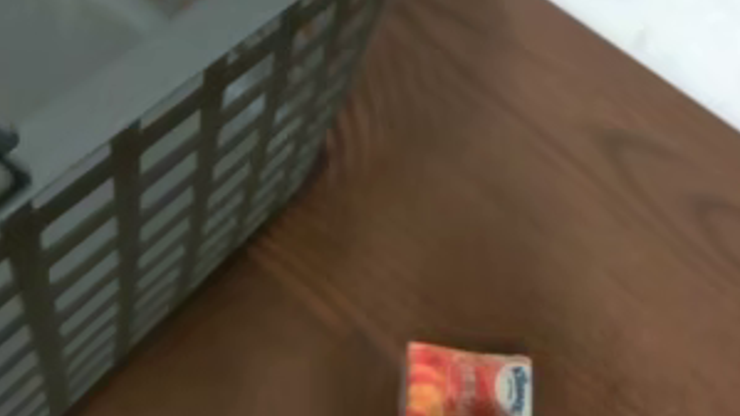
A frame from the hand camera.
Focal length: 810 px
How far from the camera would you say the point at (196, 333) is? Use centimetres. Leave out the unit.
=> 46.2
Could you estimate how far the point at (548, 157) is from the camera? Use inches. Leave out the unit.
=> 22.8
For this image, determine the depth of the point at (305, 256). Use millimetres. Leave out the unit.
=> 499
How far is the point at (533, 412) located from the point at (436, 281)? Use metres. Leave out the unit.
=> 0.101
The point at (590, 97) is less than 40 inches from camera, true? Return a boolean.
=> True
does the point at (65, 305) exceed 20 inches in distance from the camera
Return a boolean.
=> False
